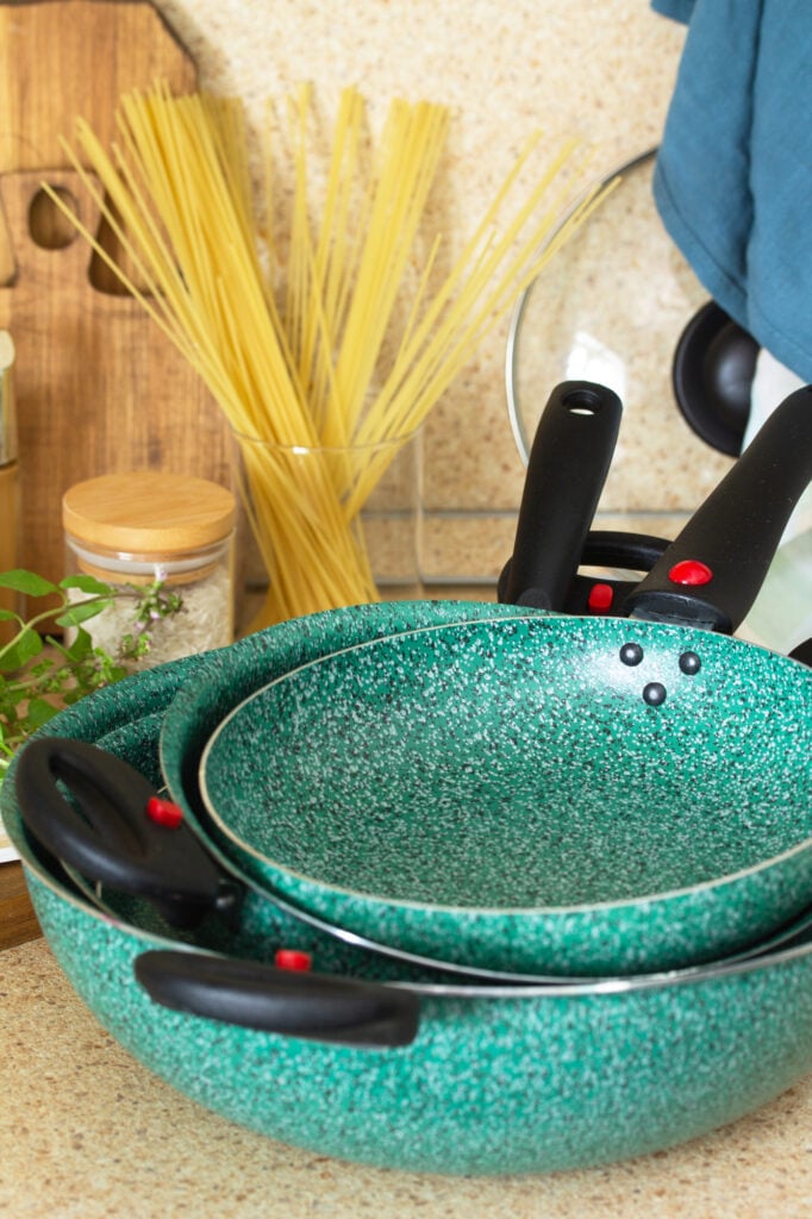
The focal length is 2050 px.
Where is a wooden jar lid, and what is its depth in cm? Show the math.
Location: (148, 512)
Endpoints: (62, 511), (236, 513)
Apparent span = √((236 - 62)² + (513 - 511)²) = 174 px
Physical span ≈ 8.1 cm
Depth = focal length · physical span / apparent span = 2050 · 8.1 / 174 = 95.4 cm
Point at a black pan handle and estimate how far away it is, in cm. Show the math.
Location: (281, 1000)
Endpoints: (137, 973), (417, 1024)
Apparent span = √((417 - 137)² + (1024 - 973)²) = 285 px
Physical span ≈ 8.7 cm
Depth = focal length · physical span / apparent span = 2050 · 8.7 / 285 = 62.6 cm
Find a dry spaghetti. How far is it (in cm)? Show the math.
Location: (323, 308)
Endpoints: (236, 100), (374, 598)
Apparent span = √((374 - 236)² + (598 - 100)²) = 517 px
Physical span ≈ 27.6 cm
Depth = focal length · physical span / apparent span = 2050 · 27.6 / 517 = 109.4 cm
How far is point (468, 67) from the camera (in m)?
1.128
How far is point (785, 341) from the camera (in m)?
1.040
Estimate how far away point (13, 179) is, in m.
1.089
